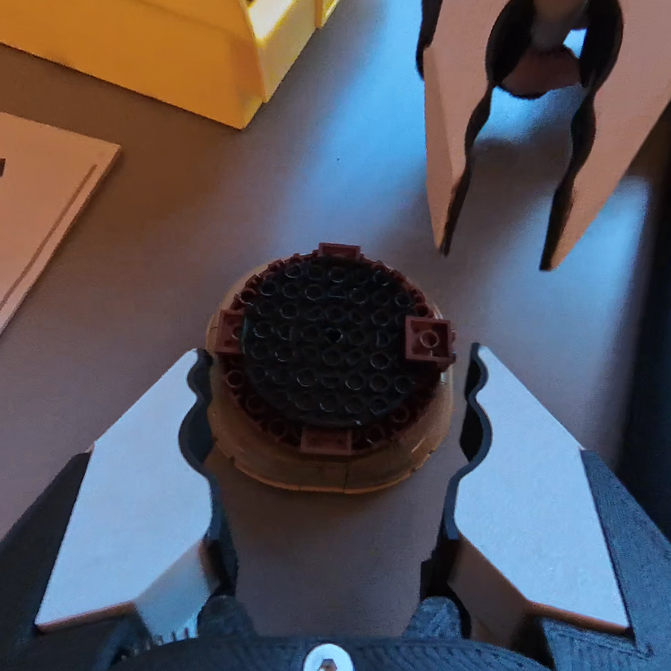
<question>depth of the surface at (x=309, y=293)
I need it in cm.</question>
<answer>15.1 cm.</answer>
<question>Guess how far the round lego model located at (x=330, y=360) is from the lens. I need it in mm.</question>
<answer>139 mm.</answer>
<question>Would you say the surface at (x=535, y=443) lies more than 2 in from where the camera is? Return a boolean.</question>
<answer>True</answer>
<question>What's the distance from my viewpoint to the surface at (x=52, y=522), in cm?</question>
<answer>7.0 cm.</answer>
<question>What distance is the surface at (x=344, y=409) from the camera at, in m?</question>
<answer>0.129 m.</answer>
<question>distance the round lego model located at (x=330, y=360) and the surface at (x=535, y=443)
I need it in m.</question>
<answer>0.070 m.</answer>
